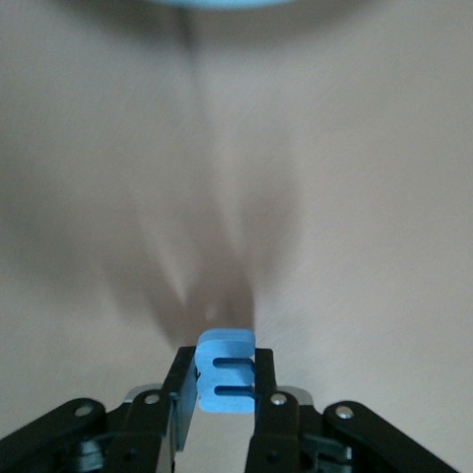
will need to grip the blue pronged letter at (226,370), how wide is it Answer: Roughly 2.2 cm
